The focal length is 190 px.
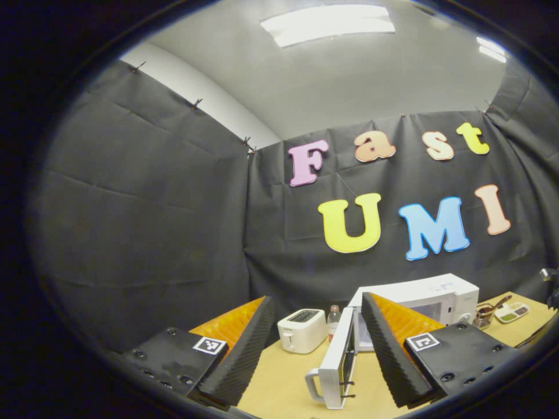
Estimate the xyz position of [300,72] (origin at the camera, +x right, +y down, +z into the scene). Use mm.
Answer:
(134, -1892, 1671)

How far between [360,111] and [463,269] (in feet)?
8.35

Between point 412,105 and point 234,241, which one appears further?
point 412,105

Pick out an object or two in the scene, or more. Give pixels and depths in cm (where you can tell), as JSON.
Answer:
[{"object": "white toaster", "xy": [302, 330], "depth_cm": 54.7}, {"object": "small bottle", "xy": [334, 322]}, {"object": "microwave", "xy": [432, 293], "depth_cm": 38.5}]

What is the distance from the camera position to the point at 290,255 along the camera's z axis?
1018 mm

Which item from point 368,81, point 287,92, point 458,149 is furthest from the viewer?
point 287,92

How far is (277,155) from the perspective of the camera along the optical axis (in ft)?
4.44

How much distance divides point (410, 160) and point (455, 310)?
3.018 ft

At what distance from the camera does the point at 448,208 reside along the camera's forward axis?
651 millimetres

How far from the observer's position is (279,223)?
1.12 m

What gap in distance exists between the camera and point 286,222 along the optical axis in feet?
3.64

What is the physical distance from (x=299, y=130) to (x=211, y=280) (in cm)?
271.2

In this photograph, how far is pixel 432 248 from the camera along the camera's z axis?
0.65m

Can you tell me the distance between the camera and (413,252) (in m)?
0.70

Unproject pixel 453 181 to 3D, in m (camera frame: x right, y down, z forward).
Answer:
(0.919, -0.183, 0.665)

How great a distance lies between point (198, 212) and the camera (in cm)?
95.4

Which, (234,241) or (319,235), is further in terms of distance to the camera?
(234,241)

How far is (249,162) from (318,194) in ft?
2.19
